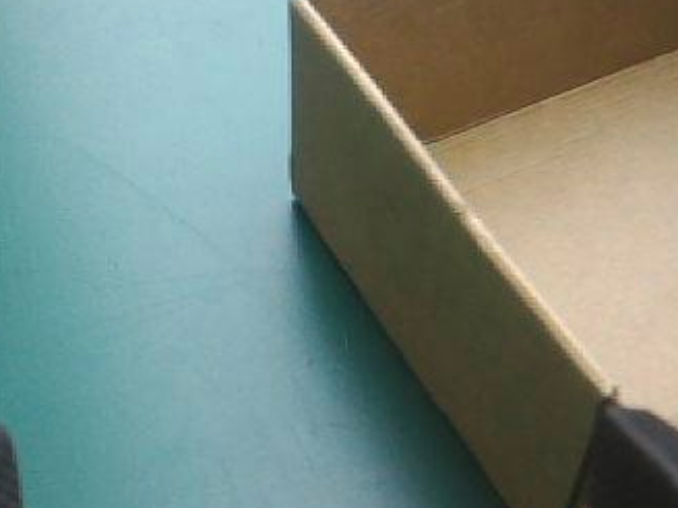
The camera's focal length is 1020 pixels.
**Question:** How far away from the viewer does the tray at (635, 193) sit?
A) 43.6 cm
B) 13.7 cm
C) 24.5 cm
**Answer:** A

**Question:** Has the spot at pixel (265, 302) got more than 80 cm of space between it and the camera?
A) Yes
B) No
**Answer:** B

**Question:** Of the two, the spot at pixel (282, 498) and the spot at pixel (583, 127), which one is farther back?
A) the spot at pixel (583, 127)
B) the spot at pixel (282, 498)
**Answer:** A

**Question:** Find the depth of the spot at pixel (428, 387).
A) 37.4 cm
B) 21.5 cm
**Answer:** A

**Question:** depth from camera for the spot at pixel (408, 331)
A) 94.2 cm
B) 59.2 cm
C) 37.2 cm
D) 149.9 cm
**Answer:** C

